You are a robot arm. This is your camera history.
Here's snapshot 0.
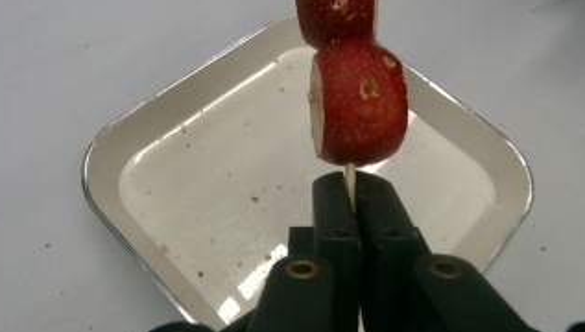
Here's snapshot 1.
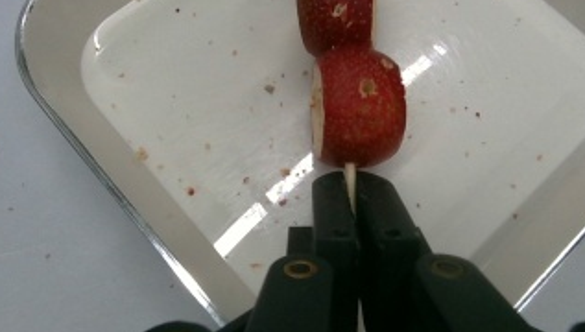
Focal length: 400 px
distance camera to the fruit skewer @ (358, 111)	3 inches.
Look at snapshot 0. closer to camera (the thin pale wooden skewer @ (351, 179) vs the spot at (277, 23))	The thin pale wooden skewer @ (351, 179).
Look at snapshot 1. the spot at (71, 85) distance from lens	5 inches.
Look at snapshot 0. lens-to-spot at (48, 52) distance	8 inches.
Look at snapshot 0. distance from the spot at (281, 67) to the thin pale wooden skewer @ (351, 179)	5 inches.
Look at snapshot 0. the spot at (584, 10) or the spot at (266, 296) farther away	The spot at (584, 10).
